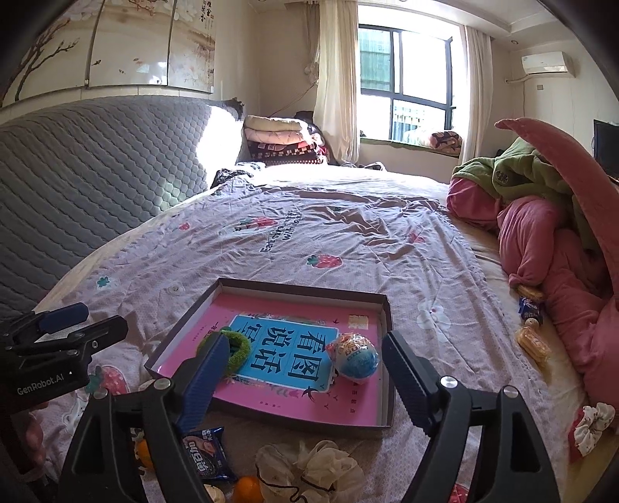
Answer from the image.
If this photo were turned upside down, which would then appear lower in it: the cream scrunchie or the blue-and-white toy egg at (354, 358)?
the blue-and-white toy egg
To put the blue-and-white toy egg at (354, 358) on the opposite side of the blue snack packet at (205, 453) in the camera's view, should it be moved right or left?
left
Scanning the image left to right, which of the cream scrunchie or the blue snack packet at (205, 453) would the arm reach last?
the cream scrunchie
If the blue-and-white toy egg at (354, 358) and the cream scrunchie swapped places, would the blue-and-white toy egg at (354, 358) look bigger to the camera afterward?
yes
